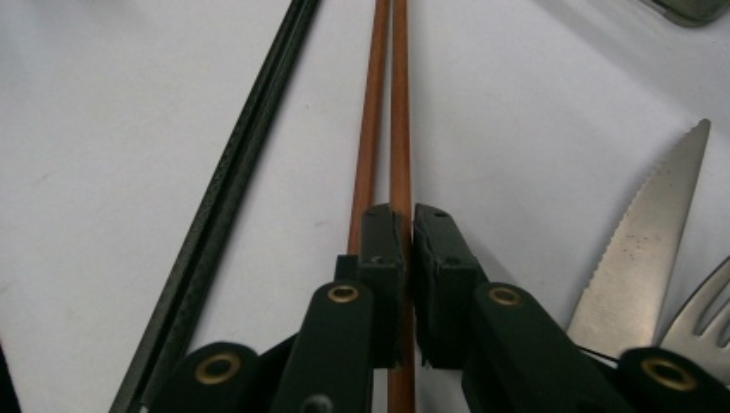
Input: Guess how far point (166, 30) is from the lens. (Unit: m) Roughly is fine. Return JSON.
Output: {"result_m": 0.17}
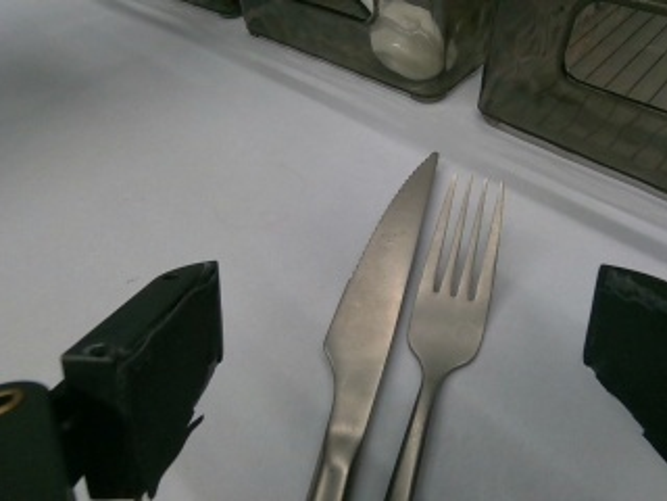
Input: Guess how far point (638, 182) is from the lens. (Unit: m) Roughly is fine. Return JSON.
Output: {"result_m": 0.17}
